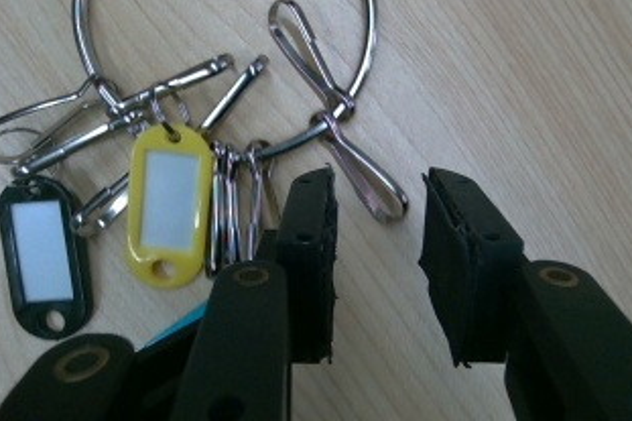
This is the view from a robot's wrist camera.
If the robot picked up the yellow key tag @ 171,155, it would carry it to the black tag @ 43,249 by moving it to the left in the frame.
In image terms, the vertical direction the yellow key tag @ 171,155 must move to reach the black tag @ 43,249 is down.
